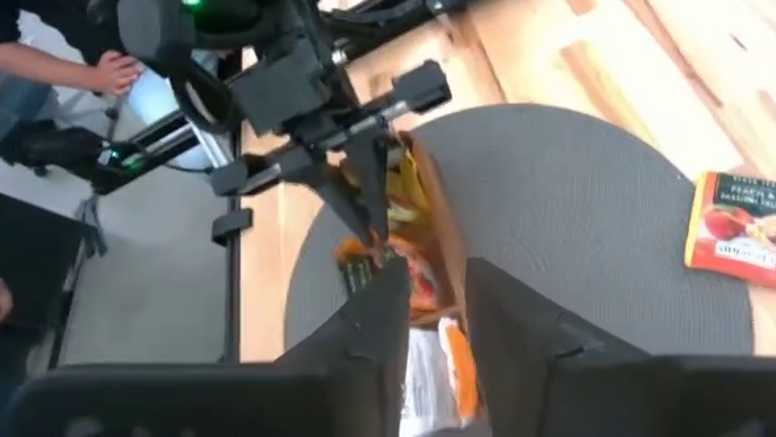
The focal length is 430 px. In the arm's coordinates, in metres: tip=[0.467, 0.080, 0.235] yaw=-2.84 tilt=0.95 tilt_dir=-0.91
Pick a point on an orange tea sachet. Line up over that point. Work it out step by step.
Orange tea sachet: pixel (749, 240)
Going straight down, the gripper lands at: (565, 379)
Error right in the image ~ 0.131 m
Error up in the image ~ 0.079 m
Image right, in the arm's axes = (cos(yaw), sin(yaw)) = (cos(-2.84), sin(-2.84)) = (-0.955, -0.297)
Image up, in the arm's axes = (-sin(yaw), cos(yaw)) = (0.297, -0.955)
Move = error right * image right + error up * image up = 0.131 * (-0.955, -0.297) + 0.079 * (0.297, -0.955) = (-0.102, -0.114) m
Goal = tip + move = (0.467, 0.080) + (-0.102, -0.114) = (0.365, -0.034) m
Distance to move = sqrt((-0.102)**2 + (-0.114)**2) = 0.153 m
Lined up already (within 0.02 m)? 0.153 >= 0.02, so no
